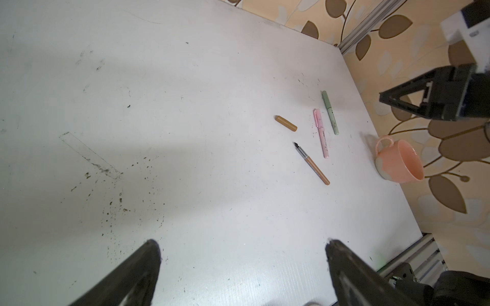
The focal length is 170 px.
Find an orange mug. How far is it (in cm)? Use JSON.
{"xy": [399, 164], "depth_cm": 46.2}
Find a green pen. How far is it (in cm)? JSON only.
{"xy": [324, 92], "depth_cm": 53.0}
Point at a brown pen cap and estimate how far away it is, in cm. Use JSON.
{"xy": [279, 119], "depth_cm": 40.0}
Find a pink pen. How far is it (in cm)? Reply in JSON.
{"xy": [317, 114], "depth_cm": 47.4}
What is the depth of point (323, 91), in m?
0.533
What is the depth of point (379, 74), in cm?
65.9
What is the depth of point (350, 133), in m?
0.532
